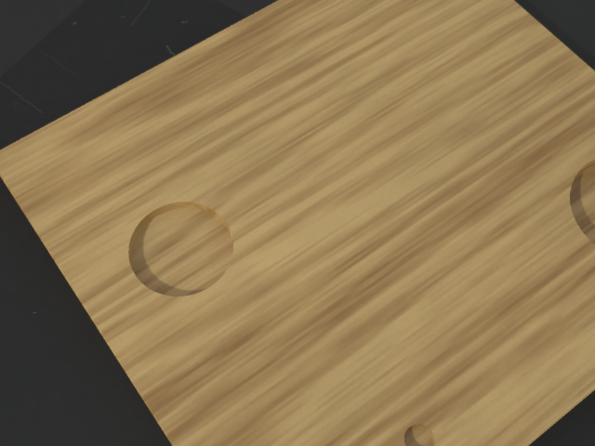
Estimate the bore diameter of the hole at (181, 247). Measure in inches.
1.3
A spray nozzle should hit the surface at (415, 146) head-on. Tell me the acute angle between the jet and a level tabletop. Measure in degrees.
90
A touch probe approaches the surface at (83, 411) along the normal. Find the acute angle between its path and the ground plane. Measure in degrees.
90
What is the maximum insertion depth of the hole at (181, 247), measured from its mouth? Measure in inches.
0.2
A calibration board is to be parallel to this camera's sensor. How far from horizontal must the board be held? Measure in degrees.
27
